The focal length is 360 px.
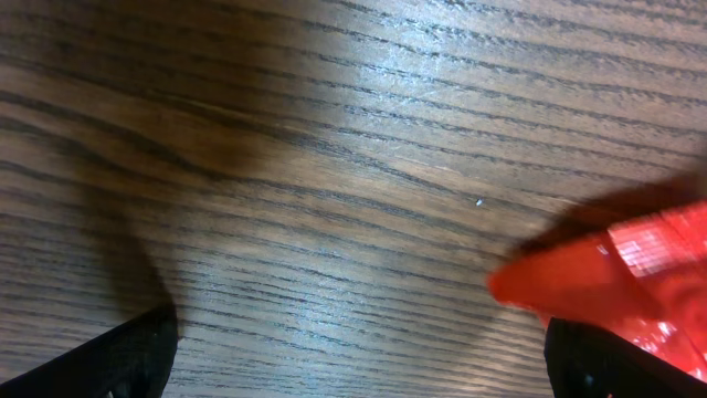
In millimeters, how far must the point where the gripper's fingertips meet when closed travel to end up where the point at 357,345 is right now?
20

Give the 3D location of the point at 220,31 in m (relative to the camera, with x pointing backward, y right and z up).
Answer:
(-0.076, -0.029, 0.036)

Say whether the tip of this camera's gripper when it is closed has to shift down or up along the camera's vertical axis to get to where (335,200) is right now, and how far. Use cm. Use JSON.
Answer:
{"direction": "up", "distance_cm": 3.4}

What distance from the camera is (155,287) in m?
0.09

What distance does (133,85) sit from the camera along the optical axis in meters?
0.08

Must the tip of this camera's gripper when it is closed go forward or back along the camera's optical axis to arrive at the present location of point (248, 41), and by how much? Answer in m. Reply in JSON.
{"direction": "back", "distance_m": 0.018}

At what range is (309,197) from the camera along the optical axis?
0.09 meters

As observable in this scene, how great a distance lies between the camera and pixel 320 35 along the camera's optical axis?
3.12 inches

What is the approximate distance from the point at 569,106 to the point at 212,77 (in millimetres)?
90

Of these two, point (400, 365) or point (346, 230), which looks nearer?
point (346, 230)

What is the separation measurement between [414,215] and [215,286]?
5.7cm

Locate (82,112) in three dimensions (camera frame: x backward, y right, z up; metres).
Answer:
(-0.077, -0.059, 0.019)

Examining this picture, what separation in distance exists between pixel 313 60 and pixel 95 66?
0.150 ft

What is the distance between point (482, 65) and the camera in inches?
3.43

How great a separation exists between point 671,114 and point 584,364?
0.07 metres

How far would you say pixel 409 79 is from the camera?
0.280 feet

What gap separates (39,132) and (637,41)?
0.473ft

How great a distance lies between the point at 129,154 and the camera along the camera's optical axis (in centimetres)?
8.1

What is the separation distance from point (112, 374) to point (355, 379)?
71 mm

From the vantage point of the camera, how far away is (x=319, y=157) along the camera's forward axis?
0.291 feet

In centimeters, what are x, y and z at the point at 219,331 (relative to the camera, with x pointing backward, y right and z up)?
(-10.2, -3.9, -3.7)

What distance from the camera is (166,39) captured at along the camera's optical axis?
7.5 cm

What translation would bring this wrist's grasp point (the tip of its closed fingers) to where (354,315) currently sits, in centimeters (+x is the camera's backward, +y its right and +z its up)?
(-1.2, 0.1, -0.1)

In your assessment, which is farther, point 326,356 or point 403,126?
point 326,356
